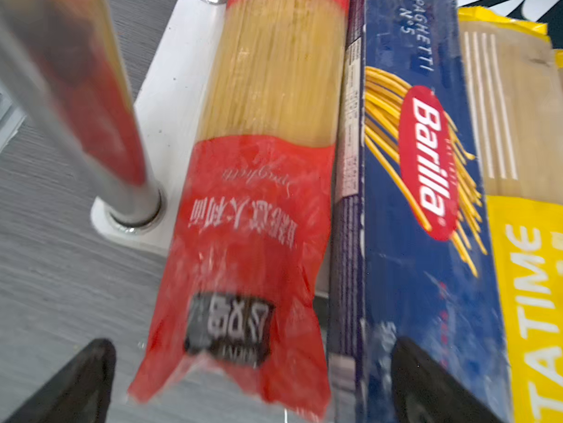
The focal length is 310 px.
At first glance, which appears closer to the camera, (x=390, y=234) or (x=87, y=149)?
(x=87, y=149)

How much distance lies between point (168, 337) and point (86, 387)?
0.043 meters

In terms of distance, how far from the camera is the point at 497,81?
0.701ft

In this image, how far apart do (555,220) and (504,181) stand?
0.096ft

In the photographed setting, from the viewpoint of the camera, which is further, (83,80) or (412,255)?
(412,255)

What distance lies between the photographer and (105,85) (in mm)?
70

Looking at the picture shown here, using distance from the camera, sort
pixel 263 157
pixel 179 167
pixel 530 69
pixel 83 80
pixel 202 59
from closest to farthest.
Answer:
pixel 83 80, pixel 263 157, pixel 179 167, pixel 202 59, pixel 530 69

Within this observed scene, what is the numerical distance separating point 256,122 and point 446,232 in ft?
0.320

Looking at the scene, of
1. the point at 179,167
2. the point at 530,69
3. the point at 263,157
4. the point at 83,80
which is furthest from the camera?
the point at 530,69

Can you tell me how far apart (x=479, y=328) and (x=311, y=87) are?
0.417 ft

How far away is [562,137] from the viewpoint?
210mm

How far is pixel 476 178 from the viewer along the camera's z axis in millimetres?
175

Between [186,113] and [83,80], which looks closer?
[83,80]

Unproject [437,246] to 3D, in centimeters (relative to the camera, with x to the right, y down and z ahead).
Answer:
(6.7, 1.3, 14.8)

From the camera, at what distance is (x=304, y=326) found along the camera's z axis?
0.430ft

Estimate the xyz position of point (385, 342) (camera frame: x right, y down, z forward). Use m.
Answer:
(0.040, 0.047, 0.134)

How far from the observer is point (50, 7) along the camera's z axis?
4.8cm

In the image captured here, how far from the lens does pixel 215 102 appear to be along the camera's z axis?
0.504ft

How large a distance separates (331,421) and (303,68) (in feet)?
0.513

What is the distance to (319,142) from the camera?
159 millimetres

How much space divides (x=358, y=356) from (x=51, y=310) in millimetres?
182

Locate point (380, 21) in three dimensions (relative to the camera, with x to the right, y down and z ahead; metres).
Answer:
(0.060, -0.110, 0.192)

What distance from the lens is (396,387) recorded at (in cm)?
10.8
